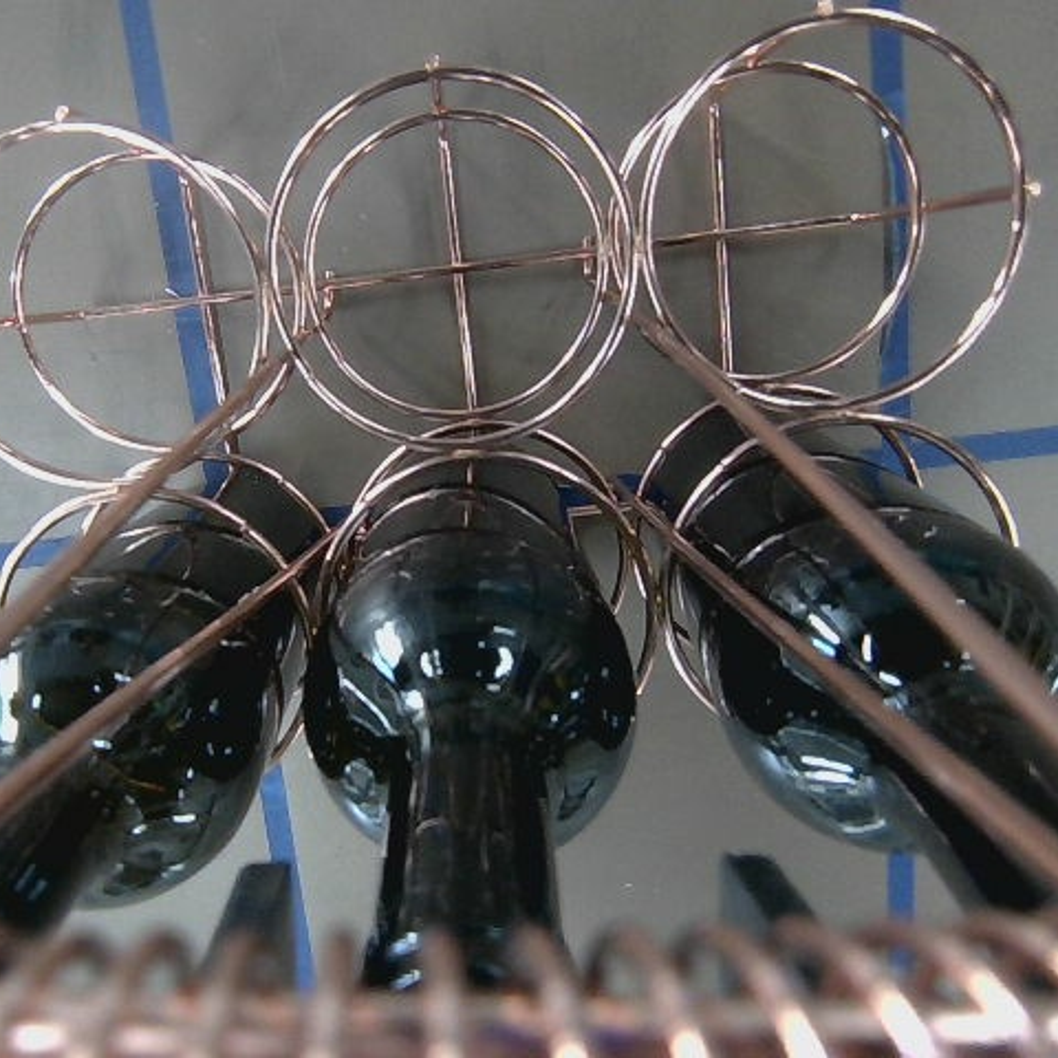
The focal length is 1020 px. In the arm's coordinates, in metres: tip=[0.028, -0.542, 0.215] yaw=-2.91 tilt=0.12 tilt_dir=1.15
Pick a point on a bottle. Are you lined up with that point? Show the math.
Bottle: at (459, 732)
Spot straight below the gripper: (504, 577)
Offset right in the image: about -0.007 m
Offset up in the image: about 0.021 m (measured in the arm's xy plane; from this camera angle, the point appears below the landing spot)
Image right, in the arm's axes = (cos(yaw), sin(yaw)) = (cos(-2.91), sin(-2.91)) = (-0.973, -0.230)
Image up, in the arm's axes = (-sin(yaw), cos(yaw)) = (0.230, -0.973)
Move = offset right * image right + offset up * image up = -0.007 * (-0.973, -0.230) + 0.021 * (0.230, -0.973) = (0.012, -0.019) m
Target = tip + move = (0.028, -0.542) + (0.012, -0.019) = (0.040, -0.561) m
Distance to move = sqrt(0.012^2 + (-0.019)^2) = 0.022 m
Lined up (within 0.02 m)? 0.022 >= 0.02, so no
